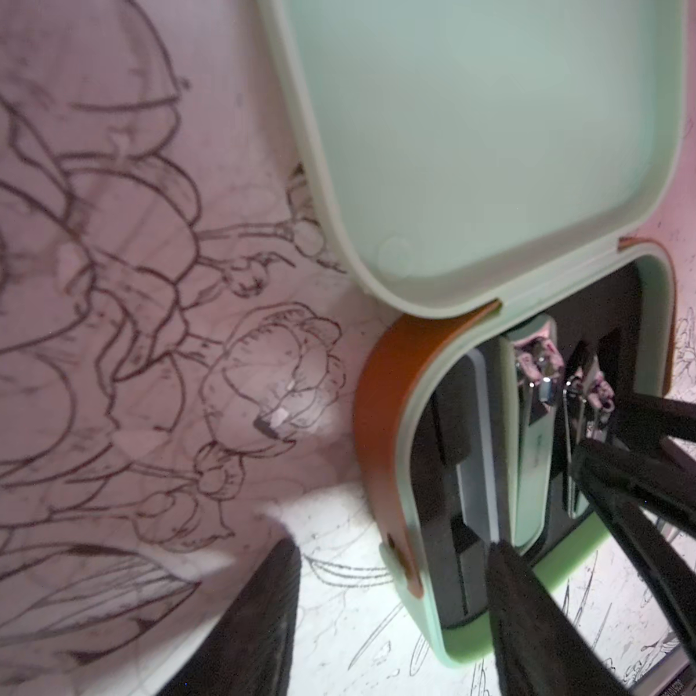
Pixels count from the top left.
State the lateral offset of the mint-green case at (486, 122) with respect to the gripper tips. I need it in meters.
Right by 0.02m.
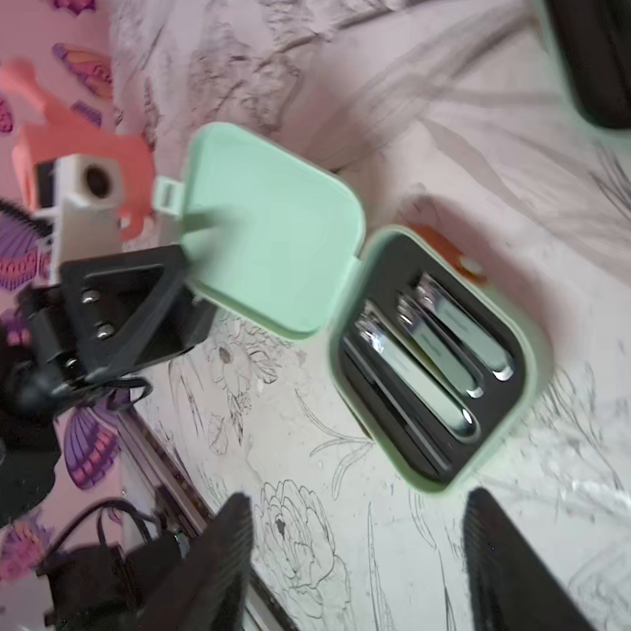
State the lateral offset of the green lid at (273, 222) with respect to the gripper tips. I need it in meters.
Left by 0.05m.
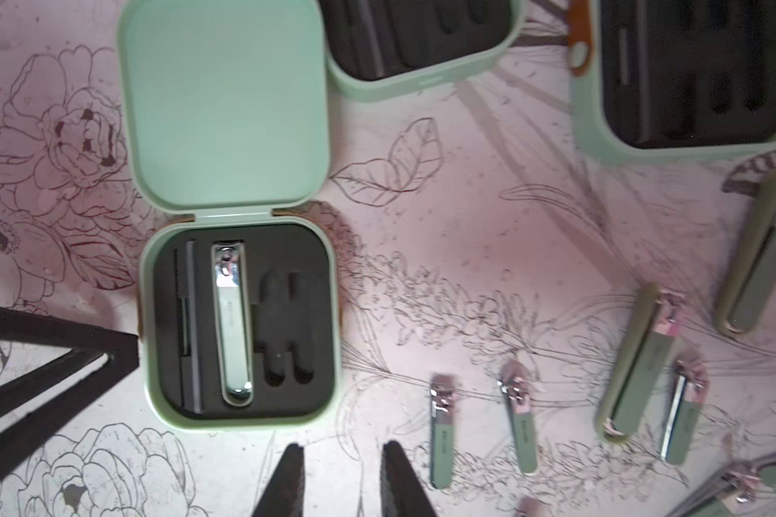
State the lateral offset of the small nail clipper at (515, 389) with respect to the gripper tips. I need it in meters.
Right by 0.09m.
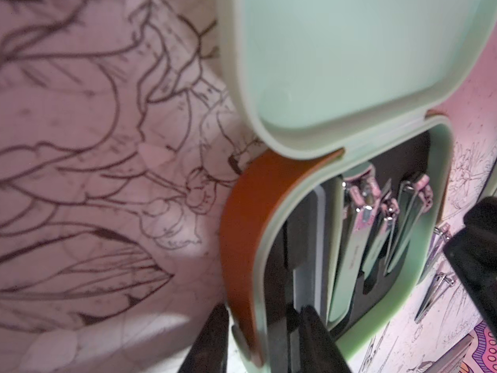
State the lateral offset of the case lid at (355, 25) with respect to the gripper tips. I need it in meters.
Right by 0.02m.
